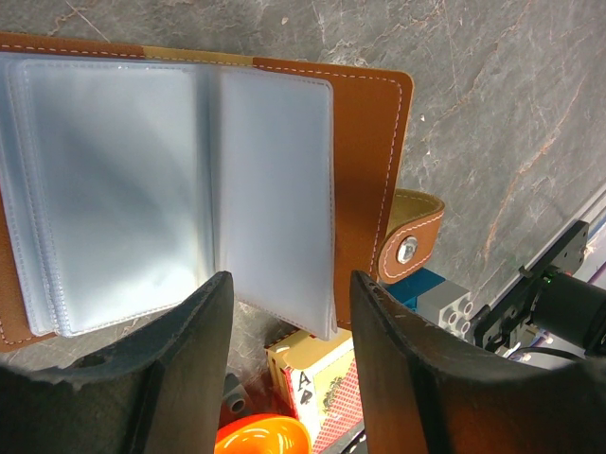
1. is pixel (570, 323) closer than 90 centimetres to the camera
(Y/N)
Y
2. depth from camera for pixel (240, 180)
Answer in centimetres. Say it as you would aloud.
fifteen centimetres
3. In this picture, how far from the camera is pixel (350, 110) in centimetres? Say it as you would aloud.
thirteen centimetres
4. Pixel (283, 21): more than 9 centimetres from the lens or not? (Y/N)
Y
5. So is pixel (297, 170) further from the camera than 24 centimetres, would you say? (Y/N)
N
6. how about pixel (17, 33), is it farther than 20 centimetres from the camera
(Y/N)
N
